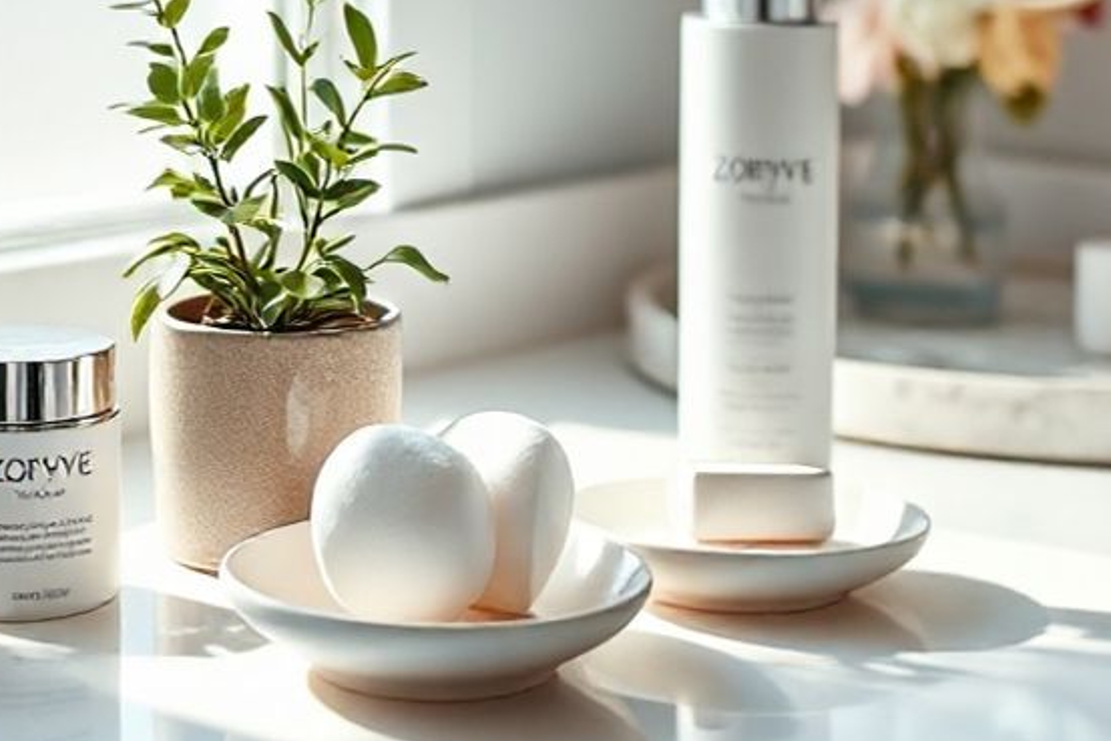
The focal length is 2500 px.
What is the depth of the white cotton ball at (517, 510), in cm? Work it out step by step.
Edges: (485, 410), (527, 614)
Real size ≈ 7.0 cm
Size in pixels = √((527 - 485)² + (614 - 410)²) = 208 px
Depth = focal length × real size / size in pixels = 2500 × 7.0 / 208 = 84.1 cm
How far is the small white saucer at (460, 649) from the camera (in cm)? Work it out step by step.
Edges: (217, 579), (653, 584)
Real size ≈ 13.7 cm
Size in pixels = √((653 - 217)² + (584 - 579)²) = 436 px
Depth = focal length × real size / size in pixels = 2500 × 13.7 / 436 = 78.6 cm
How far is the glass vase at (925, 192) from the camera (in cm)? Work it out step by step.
Edges: (924, 85), (924, 326)
Real size ≈ 12.9 cm
Size in pixels = 326 - 85 = 241 px
Depth = focal length × real size / size in pixels = 2500 × 12.9 / 241 = 133.8 cm
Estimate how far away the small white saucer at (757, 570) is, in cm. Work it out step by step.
Edges: (576, 514), (929, 523)
Real size ≈ 12.5 cm
Size in pixels = √((929 - 576)² + (523 - 514)²) = 353 px
Depth = focal length × real size / size in pixels = 2500 × 12.5 / 353 = 88.5 cm
